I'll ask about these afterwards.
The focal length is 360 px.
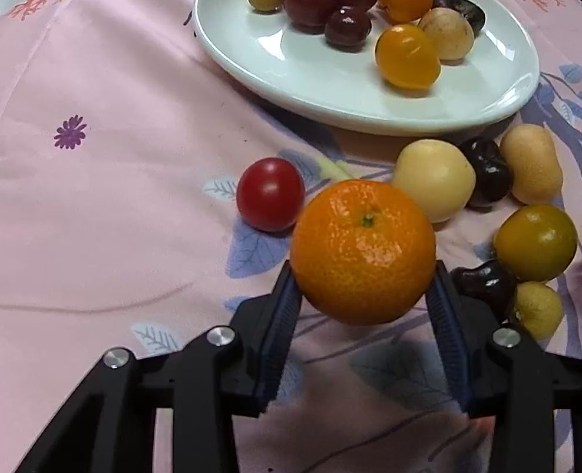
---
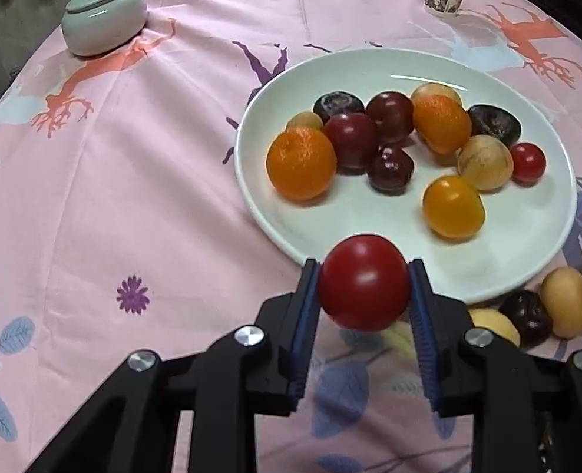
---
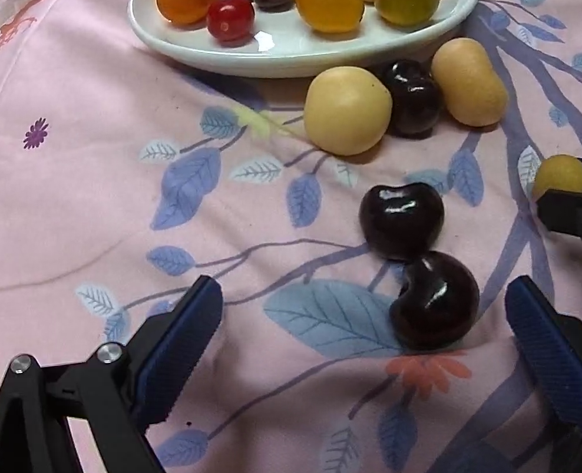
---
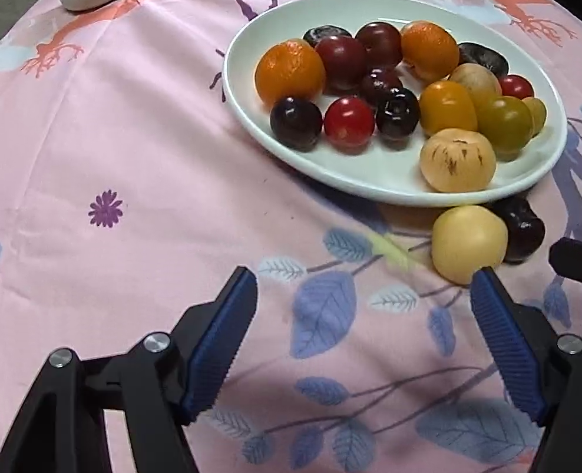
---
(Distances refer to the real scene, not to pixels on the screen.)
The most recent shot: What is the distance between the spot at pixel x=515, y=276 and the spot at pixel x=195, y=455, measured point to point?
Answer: About 18.3cm
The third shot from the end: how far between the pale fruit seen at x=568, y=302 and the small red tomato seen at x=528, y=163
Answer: About 11.6cm
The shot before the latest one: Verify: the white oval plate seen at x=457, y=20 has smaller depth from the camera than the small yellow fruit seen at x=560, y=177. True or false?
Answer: False
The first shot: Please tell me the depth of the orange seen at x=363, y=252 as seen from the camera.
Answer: About 9.6cm
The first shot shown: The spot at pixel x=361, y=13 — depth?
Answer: About 20.7cm
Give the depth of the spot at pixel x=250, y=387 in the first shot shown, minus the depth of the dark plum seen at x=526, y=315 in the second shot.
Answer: -9.4cm
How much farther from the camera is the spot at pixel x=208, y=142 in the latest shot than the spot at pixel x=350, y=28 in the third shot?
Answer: 4.0cm
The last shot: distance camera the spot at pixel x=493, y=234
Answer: About 14.7cm
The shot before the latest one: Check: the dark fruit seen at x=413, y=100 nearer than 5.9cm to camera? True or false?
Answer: False
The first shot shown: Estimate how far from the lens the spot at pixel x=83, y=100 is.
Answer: About 20.4cm
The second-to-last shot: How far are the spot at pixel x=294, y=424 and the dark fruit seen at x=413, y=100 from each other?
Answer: About 13.8cm
